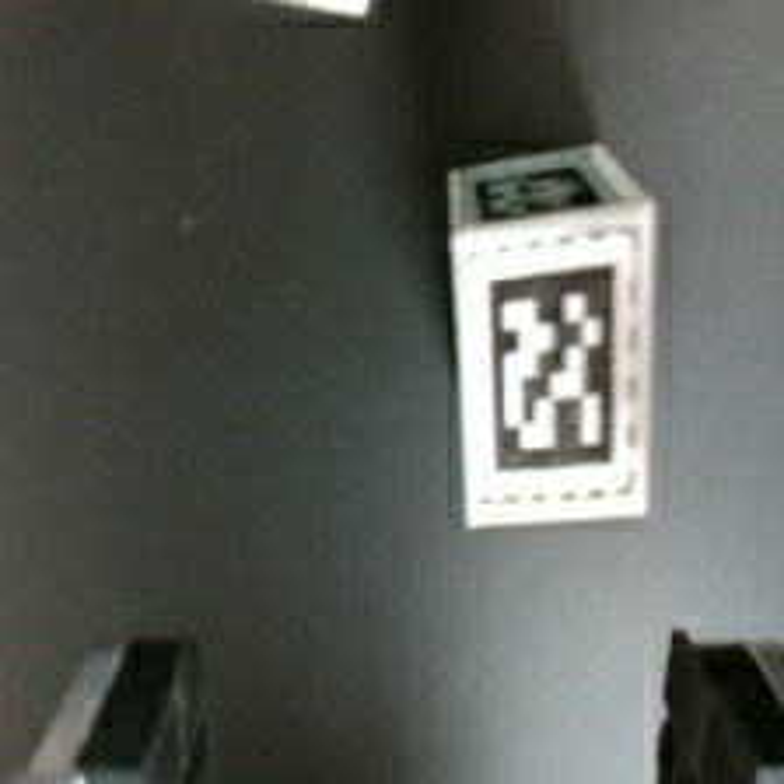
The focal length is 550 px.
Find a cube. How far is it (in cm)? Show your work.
Pixel: (554, 250)
Edge pixels: (455, 339), (651, 331)
Span in pixels = √((651 − 455)² + (339 − 331)²) = 196 px
Actual span ≈ 3.1 cm
Distance from the camera = focal length × actual span ÷ span in pixels = 550 × 3.1 ÷ 196 = 8.7 cm
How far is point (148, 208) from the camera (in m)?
0.12
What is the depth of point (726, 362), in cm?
12.0
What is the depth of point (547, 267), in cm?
8.8
